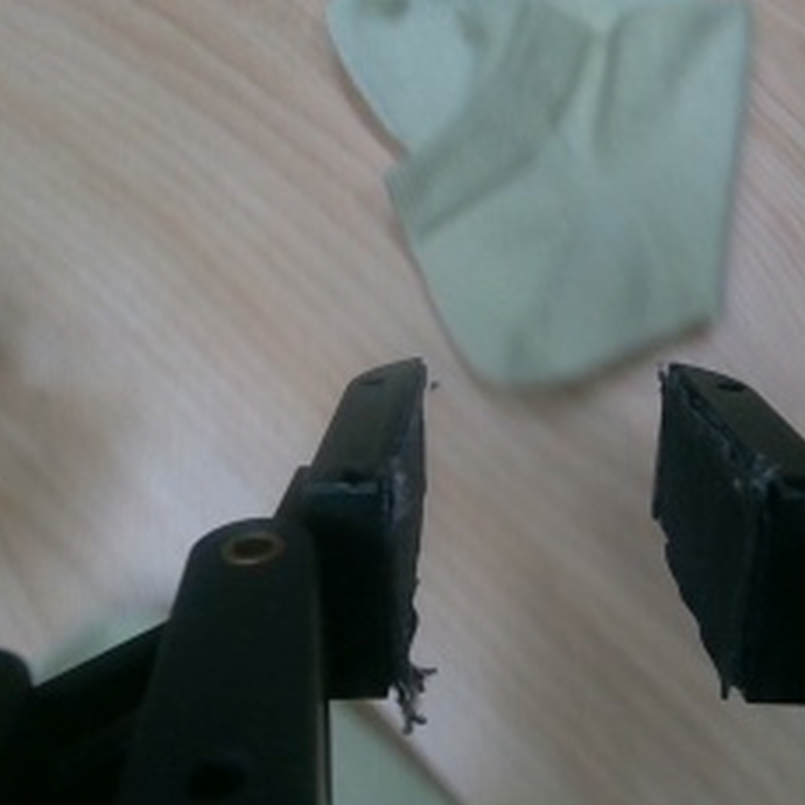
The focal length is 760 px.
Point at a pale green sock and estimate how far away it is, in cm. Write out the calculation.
Position in the image: (554, 82)
Edge pixels: (390, 178), (729, 178)
Apparent size = 729 - 390 = 339 px
True size ≈ 8.4 cm
Depth = focal length · true size / apparent size = 760 · 8.4 / 339 = 18.8 cm
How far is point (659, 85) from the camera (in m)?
0.193
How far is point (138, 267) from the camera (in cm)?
19.5
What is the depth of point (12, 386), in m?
0.191
